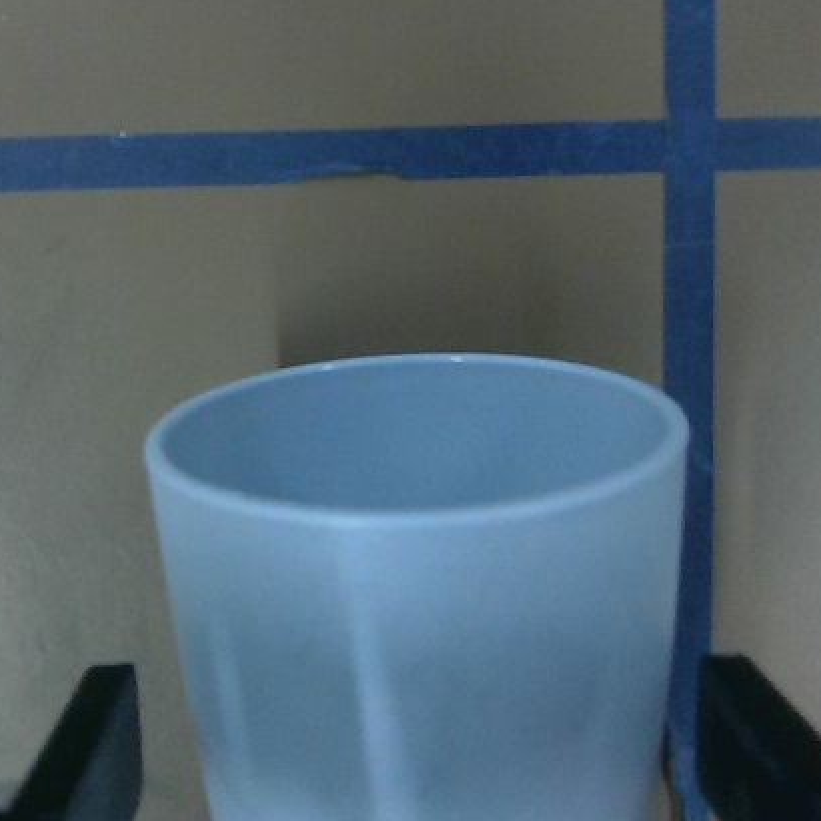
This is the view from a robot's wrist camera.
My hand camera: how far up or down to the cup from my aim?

39 mm up

